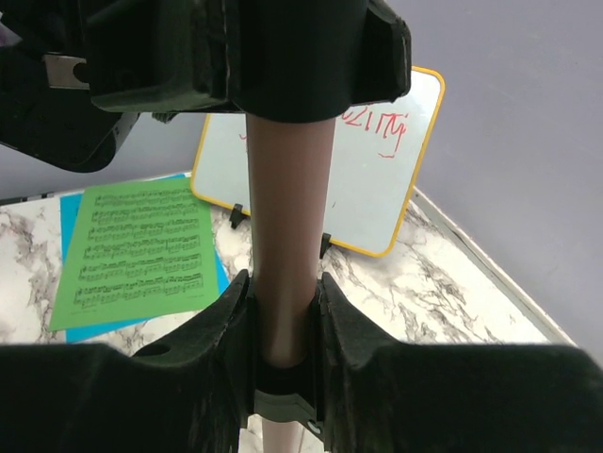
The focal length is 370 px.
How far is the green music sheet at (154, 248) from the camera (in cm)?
52.4
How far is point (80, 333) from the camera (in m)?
0.45
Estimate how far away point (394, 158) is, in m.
0.54
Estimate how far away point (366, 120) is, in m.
0.54
